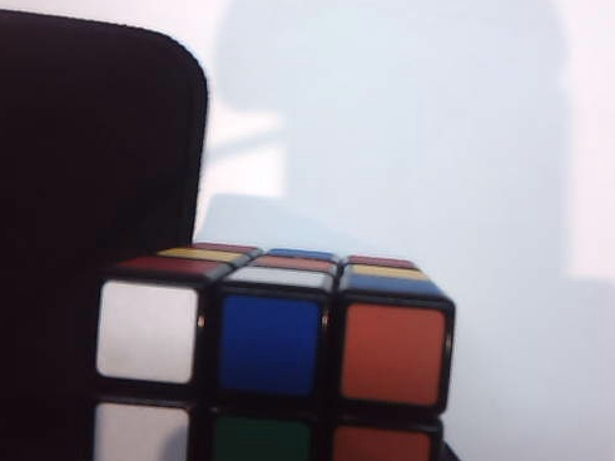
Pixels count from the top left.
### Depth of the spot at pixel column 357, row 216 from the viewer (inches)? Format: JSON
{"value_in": 5.8}

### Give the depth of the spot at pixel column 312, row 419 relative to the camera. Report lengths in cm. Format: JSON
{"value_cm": 8.9}

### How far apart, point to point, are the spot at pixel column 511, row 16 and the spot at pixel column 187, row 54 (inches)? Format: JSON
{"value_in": 3.2}

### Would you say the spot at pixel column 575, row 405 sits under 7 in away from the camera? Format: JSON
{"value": true}

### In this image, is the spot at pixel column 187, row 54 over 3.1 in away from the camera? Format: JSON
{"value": true}

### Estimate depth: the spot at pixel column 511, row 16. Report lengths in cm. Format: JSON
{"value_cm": 14.1}

